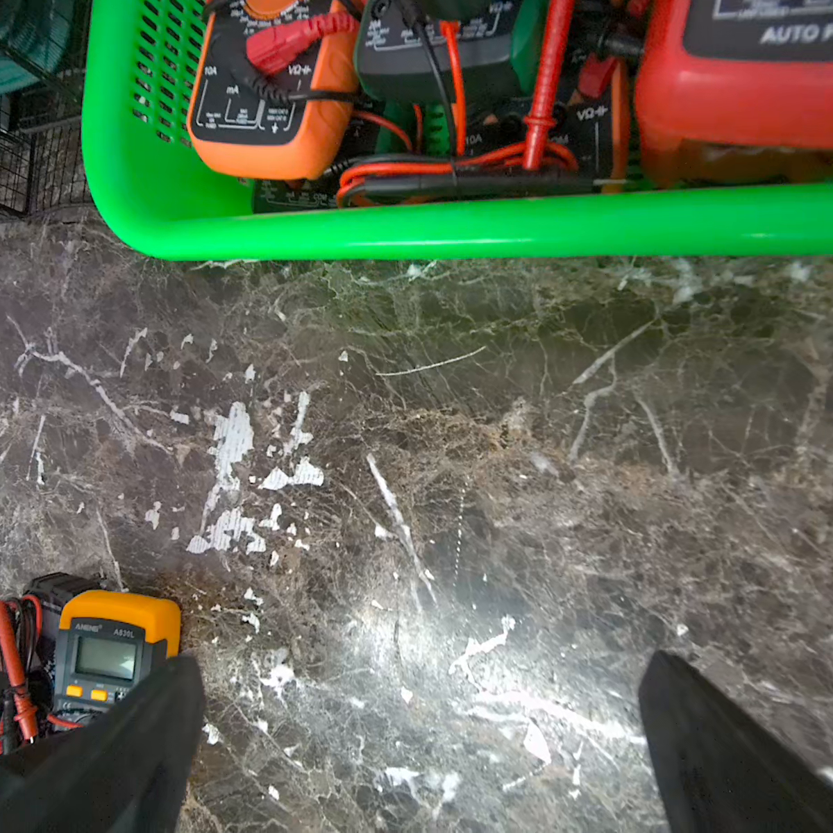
Which direction and how far sideways to align the fingertips with the orange multimeter at <265, 131> (mm)? Left 69 millimeters
From the fingertips, how far forward (along the gripper axis) is the orange multimeter at <265, 131> (mm)? Around 169 millimeters
How far vertically does the orange multimeter at <265, 131> sit from the gripper's forward line, in the gripper's own frame (mm)? Up 101 millimeters
